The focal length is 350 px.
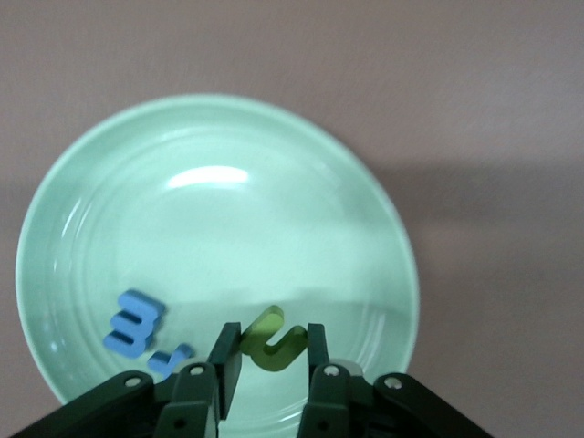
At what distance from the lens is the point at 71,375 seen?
0.631 ft

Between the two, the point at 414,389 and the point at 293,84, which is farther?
the point at 293,84

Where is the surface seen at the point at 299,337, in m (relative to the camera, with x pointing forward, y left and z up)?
(0.151, -0.002, -0.049)

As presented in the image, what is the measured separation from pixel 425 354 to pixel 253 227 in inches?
4.72

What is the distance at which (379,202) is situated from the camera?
157mm

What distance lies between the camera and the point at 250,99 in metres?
0.181

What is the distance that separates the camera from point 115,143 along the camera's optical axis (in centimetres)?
17.0

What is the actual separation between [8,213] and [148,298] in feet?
0.311

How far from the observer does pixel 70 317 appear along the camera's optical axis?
196 mm

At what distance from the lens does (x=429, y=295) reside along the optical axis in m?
0.192

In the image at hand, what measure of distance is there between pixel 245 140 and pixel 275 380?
13.4cm

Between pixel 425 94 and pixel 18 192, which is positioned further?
pixel 18 192

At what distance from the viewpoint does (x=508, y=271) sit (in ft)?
0.614

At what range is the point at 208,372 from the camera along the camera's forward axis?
0.384 ft

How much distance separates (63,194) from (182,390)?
0.124 metres

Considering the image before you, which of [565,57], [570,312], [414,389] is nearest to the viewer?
[414,389]

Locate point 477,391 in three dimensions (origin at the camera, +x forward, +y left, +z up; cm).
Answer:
(20.0, -10.4, -9.6)

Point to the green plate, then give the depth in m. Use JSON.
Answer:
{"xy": [210, 136], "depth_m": 0.176}
